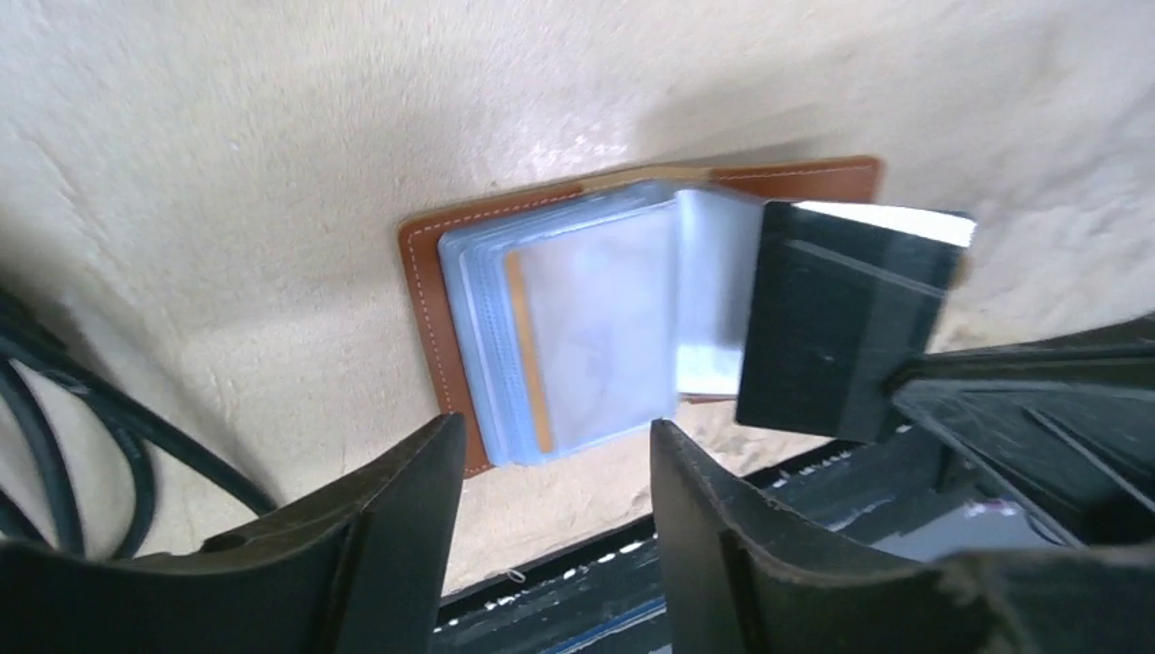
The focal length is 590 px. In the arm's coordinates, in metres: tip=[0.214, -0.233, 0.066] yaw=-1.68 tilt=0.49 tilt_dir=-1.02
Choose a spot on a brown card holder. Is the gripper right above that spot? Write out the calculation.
Brown card holder: at (835, 180)
Where the gripper would land: (502, 337)
Error right in the picture ≈ 0.121 m
Error up in the picture ≈ 0.038 m
Picture right, in the arm's axes = (cos(yaw), sin(yaw)) = (cos(-1.68), sin(-1.68)) = (-0.109, -0.994)
Picture up, in the arm's axes = (-sin(yaw), cos(yaw)) = (0.994, -0.109)
Move = error right × picture right + error up × picture up = 0.121 × (-0.109, -0.994) + 0.038 × (0.994, -0.109) = (0.025, -0.124) m
Target = tip + move = (0.214, -0.233) + (0.025, -0.124) = (0.239, -0.357) m
Distance to move = √(0.025² + (-0.124)²) = 0.126 m
Lined up (within 0.02 m)? 0.126 ≥ 0.02, so no
